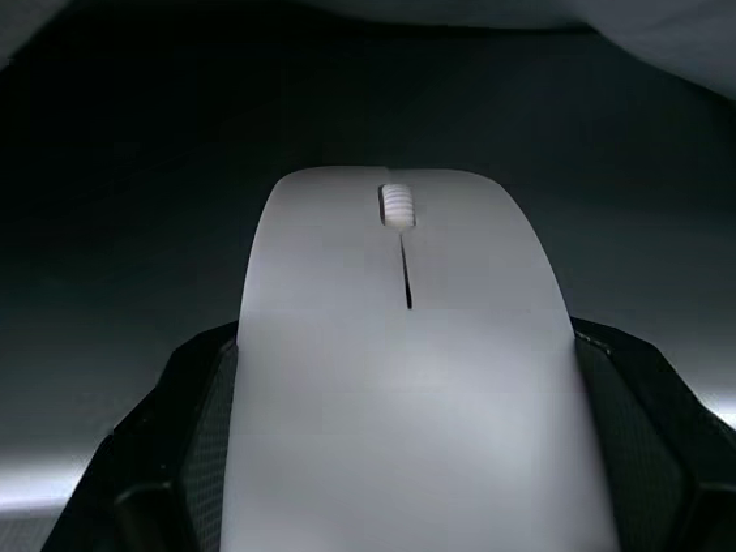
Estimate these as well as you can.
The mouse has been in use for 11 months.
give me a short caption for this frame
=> White mouse between black gripper fingers
What's the distance between the mouse at (405, 394) and the spot at pixel (251, 313)?
=> 2.8 centimetres.
please estimate depth for the mouse at (405, 394)
=> 7.7 centimetres.
ok so the spot at pixel (501, 227) and the spot at pixel (638, 424), which one is further away from the camera in this shot
=> The spot at pixel (501, 227).
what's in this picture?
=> A pale computer mouse sits between two dark gripper fingers over a dark grey surface, with bright light at the lower left and right.
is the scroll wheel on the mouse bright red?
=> No, it's white.
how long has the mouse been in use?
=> 11 months
